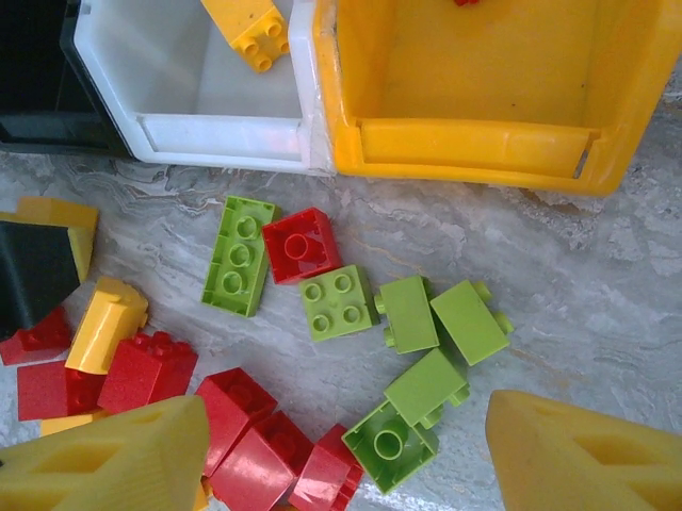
object length the light green lego at (401, 298) - 31mm
true width of the light green lego at (401, 298) - 19mm
the light green lego at (401, 298) depth - 183mm
the orange-yellow bin at (515, 93) vs the white bin at (185, 101) farther - The white bin
